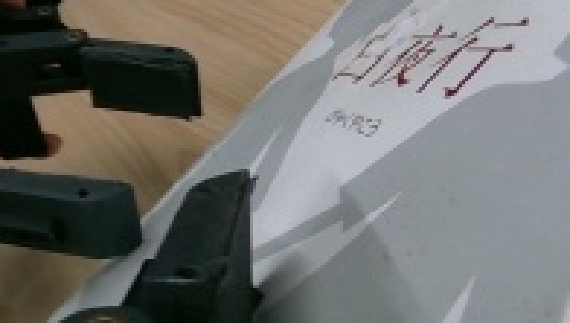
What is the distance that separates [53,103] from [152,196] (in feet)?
0.510

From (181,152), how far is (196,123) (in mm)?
15

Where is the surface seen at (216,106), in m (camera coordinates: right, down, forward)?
(-0.030, -0.024, 0.282)

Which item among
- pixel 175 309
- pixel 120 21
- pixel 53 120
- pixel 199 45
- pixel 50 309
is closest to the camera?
pixel 175 309

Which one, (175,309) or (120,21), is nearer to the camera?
(175,309)

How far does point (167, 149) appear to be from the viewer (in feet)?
0.933

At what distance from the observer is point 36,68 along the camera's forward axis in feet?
0.715

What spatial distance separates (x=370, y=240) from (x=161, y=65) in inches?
5.33

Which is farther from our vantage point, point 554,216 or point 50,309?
point 50,309

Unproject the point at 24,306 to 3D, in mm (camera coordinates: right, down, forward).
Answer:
(-110, 62, 271)

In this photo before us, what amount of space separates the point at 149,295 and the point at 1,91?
17.4 cm

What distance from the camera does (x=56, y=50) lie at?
0.704 feet

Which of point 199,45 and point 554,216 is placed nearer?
point 554,216

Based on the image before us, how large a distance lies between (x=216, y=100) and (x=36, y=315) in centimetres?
11.8

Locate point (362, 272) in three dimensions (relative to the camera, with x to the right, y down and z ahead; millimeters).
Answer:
(11, 16, 91)

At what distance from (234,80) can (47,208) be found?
0.138 metres

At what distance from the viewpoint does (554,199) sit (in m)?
0.074

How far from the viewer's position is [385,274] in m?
0.087

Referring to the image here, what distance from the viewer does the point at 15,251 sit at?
30.2cm

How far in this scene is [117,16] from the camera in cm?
41.5

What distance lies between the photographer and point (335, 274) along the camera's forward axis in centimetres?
9.5

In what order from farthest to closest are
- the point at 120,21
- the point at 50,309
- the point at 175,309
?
the point at 120,21, the point at 50,309, the point at 175,309

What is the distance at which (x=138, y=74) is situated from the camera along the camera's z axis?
21.4 centimetres
